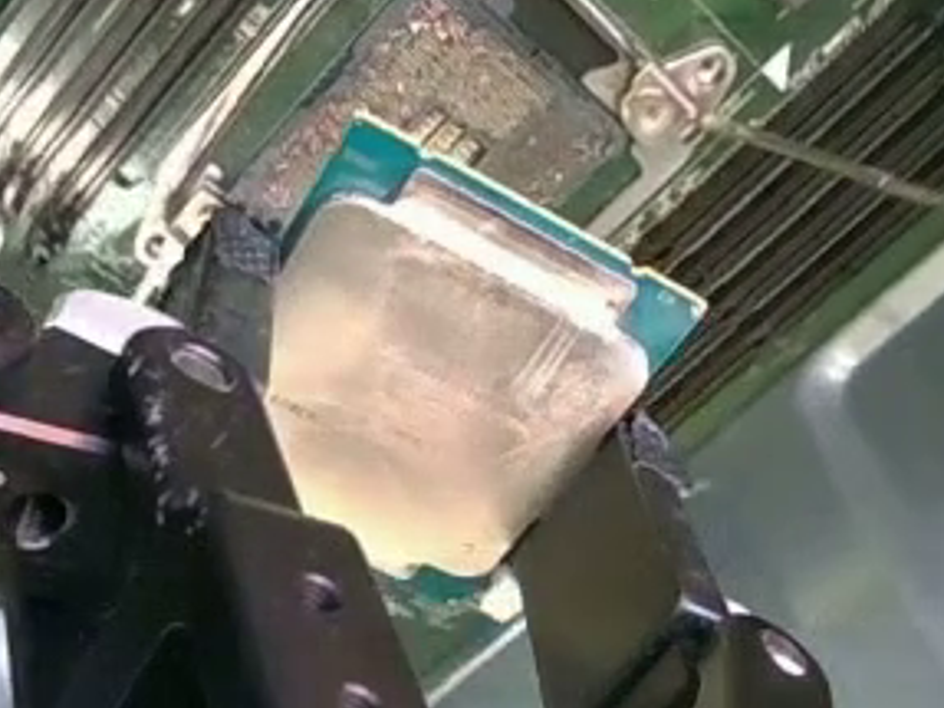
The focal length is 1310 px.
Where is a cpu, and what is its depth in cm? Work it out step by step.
Position in the image: (448, 380)
Opposite edges: (274, 282), (586, 459)
Size in pixels = sqrt((586 - 274)^2 + (459 - 282)^2) = 359 px
Actual size ≈ 4.1 cm
Depth = focal length * actual size / size in pixels = 1310 * 4.1 / 359 = 15.0 cm
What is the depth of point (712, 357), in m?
0.272
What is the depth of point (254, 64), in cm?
23.6
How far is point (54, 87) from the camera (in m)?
0.236
